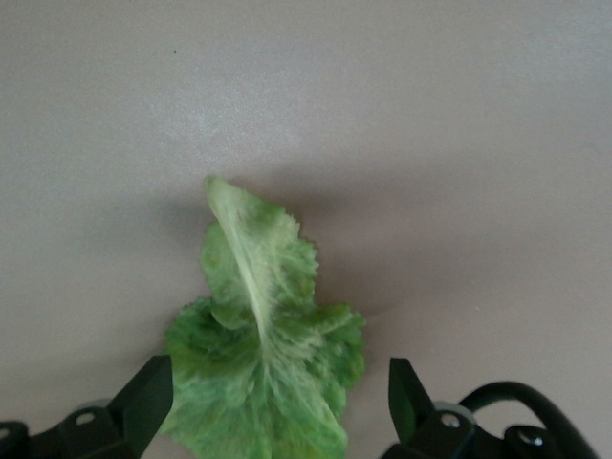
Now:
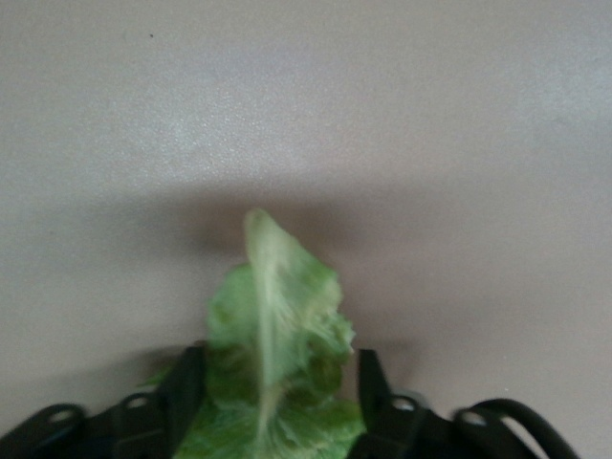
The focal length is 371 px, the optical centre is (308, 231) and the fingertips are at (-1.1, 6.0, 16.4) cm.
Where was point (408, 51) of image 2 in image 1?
[374, 42]
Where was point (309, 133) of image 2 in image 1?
[301, 115]
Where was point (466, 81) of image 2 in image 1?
[424, 61]
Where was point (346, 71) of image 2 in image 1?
[326, 63]
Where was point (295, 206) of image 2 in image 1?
[295, 173]
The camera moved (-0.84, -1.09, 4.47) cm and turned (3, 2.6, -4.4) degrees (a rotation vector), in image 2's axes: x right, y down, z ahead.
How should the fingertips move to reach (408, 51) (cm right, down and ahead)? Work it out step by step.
In image 1: (374, 42)
Lens distortion: small
Corrected for the turn = (374, 42) rotated by (-3, -2.6, 4.4) degrees = (368, 72)
Parallax in x = 368 - 408 = -40 px
Pixels from centre = 368 - 308 = 60 px
Depth = (focal length * move right - pixels from centre * move ahead) / parallax = (371 * (-0.84) - 60 * 4.47) / (-40) = (-311.64 - 268.2) / (-40) = -579.84 / (-40) = 14.5 cm
Right of the camera = (x - centre x) * depth / focal length = (408 - 308) * 14.5 / 371 = 3.9 cm
Down from the camera = (y - centre y) * depth / focal length = (51 - 231) * 14.5 / 371 = -7.0 cm
From the fingertips = (right, down, depth) - fingertips = (3.9, -7.0, 14.5) - (-1.1, 6.0, 16.4) = (5.0, -13.0, -1.9) cm
Would closing now pinch that exact spot? no
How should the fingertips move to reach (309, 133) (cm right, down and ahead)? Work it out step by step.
In image 1: (301, 115)
Lens distortion: small
Corrected for the turn = (301, 115) rotated by (-3, -2.6, 4.4) degrees = (292, 135)
Parallax in x = 292 - 309 = -17 px
Pixels from centre = 292 - 308 = -16 px
Depth = (focal length * move right - pixels from centre * move ahead) / parallax = (371 * (-0.84) - (-16) * 4.47) / (-17) = (-311.64 - (-71.52)) / (-17) = -240.12 / (-17) = 14.1 cm
Right of the camera = (x - centre x) * depth / focal length = (309 - 308) * 14.1 / 371 = 0.0 cm
Down from the camera = (y - centre y) * depth / focal length = (133 - 231) * 14.1 / 371 = -3.7 cm
From the fingertips = (right, down, depth) - fingertips = (0.0, -3.7, 14.1) - (-1.1, 6.0, 16.4) = (1.1, -9.7, -2.3) cm
Would closing now pinch that exact spot? no
